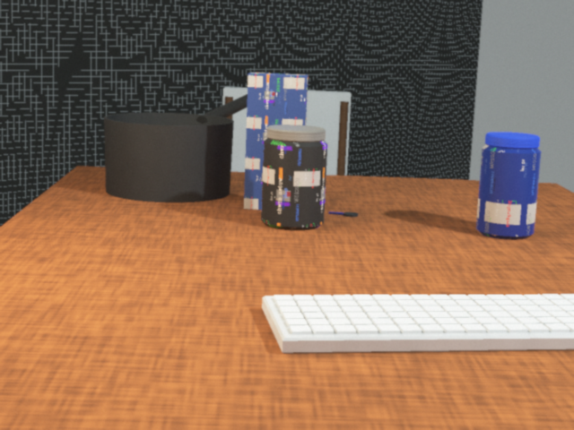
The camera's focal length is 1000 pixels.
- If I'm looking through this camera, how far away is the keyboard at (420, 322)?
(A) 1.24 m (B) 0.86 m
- (B) 0.86 m
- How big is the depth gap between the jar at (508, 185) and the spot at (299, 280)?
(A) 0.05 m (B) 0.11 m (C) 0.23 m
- (C) 0.23 m
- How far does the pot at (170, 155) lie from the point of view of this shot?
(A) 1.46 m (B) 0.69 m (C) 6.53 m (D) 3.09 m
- (A) 1.46 m
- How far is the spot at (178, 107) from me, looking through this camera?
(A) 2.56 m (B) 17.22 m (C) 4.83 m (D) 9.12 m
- (C) 4.83 m
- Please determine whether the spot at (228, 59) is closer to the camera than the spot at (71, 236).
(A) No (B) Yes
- (A) No
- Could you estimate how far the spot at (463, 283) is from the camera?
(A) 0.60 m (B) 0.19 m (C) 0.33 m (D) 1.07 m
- (D) 1.07 m
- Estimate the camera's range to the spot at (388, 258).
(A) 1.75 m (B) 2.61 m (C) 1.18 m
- (C) 1.18 m
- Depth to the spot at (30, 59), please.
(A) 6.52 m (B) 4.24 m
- (B) 4.24 m
